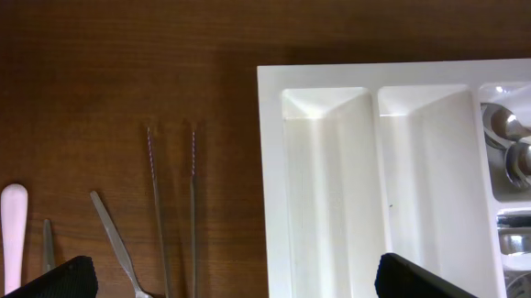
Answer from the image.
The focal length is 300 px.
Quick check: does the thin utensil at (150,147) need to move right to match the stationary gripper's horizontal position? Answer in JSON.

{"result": true}

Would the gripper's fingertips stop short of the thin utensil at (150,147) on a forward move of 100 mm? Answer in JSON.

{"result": true}

